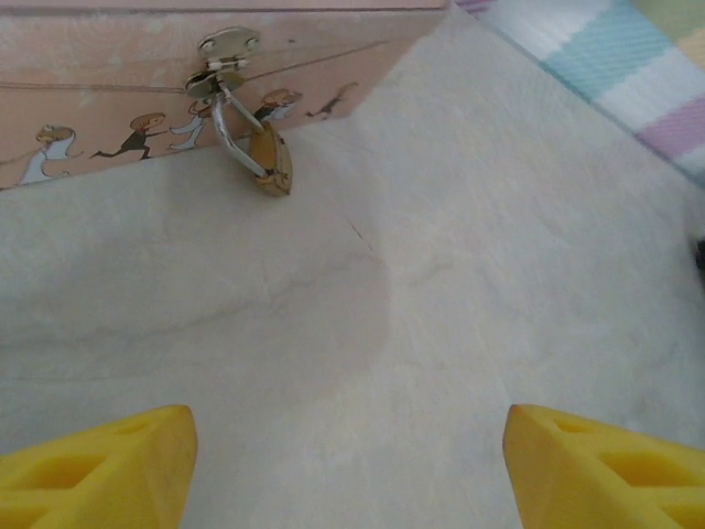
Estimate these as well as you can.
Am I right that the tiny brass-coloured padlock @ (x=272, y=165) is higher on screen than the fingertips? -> yes
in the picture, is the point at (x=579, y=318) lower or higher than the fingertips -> higher
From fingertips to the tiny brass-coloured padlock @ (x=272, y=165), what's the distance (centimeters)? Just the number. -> 13.6
